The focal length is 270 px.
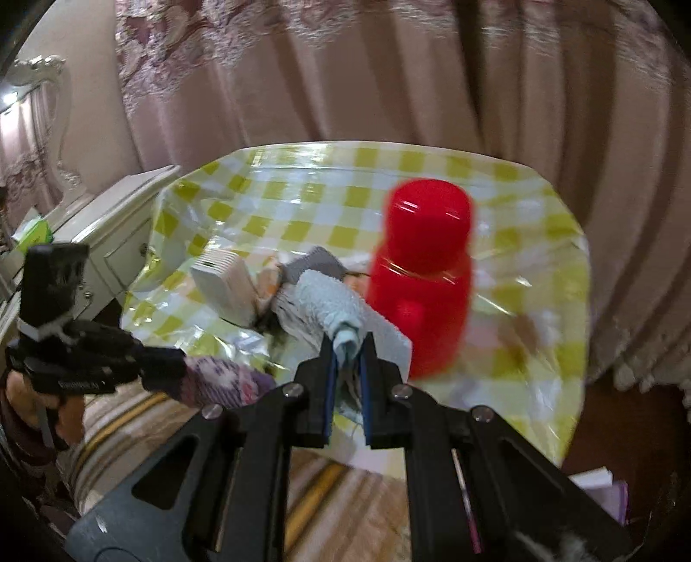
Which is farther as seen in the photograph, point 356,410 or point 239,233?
point 239,233

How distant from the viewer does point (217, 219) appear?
608 millimetres

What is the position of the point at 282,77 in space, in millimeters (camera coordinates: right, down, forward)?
(-178, -518, 557)

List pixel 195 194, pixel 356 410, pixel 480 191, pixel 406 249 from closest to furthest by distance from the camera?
pixel 356 410, pixel 406 249, pixel 480 191, pixel 195 194

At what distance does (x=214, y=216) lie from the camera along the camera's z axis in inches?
23.86

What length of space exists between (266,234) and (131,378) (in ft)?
1.635

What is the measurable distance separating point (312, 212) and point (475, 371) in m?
0.479

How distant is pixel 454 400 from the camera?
28.8 centimetres

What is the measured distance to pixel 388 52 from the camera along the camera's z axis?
444 millimetres

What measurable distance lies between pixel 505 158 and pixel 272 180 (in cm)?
59.9

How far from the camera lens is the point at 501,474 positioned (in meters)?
0.042

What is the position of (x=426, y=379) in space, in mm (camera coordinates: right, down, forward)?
(101, 141, 318)

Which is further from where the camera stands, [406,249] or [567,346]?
[567,346]

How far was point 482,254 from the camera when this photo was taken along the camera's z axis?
43.5 cm

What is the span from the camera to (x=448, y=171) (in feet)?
1.797

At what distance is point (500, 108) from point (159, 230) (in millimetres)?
817

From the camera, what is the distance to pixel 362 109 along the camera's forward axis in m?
0.564
